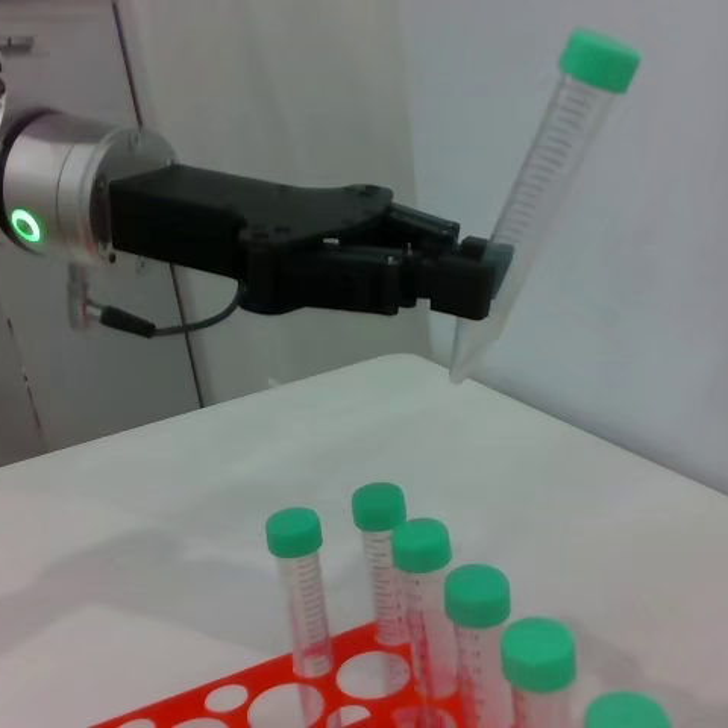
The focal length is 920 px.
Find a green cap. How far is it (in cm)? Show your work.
Position in the image: (539, 645)
Opposite edges: (539, 618), (539, 692)
Apparent size = 692 - 618 = 74 px
Real size: about 2.1 cm
Depth = focal length * real size / apparent size = 920 * 2.1 / 74 = 26.1 cm
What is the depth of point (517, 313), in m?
0.746
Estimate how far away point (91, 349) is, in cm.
233.0
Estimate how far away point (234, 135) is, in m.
1.662
